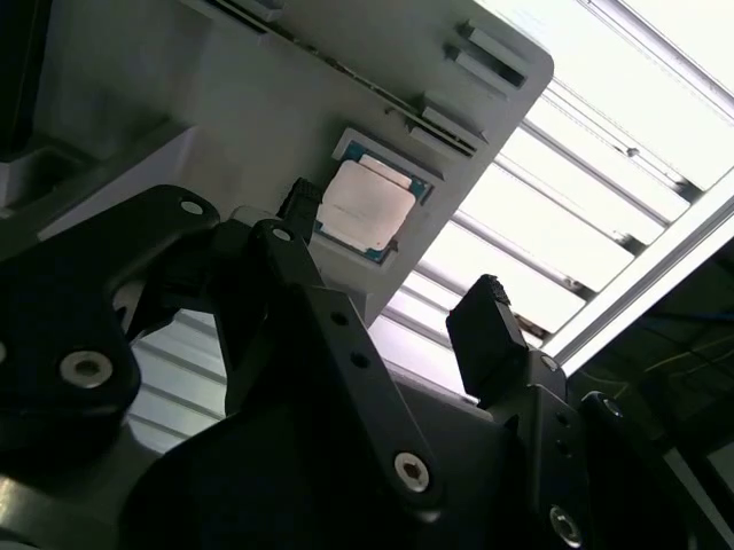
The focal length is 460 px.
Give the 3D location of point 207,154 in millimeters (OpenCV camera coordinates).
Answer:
(-84, -63, 241)

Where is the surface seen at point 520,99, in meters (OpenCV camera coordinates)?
(0.075, -0.084, 0.219)

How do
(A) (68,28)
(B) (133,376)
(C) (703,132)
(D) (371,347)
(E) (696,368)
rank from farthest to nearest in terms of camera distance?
(E) (696,368), (C) (703,132), (A) (68,28), (D) (371,347), (B) (133,376)

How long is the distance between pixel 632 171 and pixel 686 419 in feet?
5.34

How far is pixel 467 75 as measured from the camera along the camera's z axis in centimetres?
21.5

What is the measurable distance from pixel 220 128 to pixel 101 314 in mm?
186

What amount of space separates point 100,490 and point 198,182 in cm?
21.6

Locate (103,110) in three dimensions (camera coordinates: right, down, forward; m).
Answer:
(-0.134, -0.083, 0.230)

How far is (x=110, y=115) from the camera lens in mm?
231

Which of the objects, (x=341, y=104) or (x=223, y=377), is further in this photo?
(x=223, y=377)

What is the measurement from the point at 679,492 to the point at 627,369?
147.1cm

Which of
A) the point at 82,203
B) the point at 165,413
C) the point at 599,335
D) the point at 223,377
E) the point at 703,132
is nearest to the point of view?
the point at 82,203

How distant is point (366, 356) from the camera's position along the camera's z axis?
3.19 inches

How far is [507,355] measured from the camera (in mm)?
130

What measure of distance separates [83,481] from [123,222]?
0.05 m

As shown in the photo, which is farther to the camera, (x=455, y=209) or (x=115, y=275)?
(x=455, y=209)

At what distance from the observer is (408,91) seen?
0.22 metres

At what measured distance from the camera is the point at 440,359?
1.048 ft

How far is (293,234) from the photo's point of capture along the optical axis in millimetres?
118

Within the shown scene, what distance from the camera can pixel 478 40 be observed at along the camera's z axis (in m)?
0.19

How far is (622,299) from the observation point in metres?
0.29

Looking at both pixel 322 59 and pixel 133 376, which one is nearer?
pixel 133 376

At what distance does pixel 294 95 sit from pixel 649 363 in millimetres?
1463
